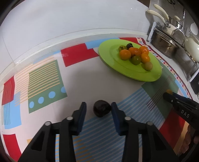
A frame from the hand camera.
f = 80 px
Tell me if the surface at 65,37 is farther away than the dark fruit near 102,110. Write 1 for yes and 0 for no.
1
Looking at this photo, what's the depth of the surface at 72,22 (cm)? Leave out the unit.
17
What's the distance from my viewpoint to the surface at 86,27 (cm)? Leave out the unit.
21
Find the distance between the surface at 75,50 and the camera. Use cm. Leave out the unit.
22
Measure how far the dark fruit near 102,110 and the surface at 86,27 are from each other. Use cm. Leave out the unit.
26
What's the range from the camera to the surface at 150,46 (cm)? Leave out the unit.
35
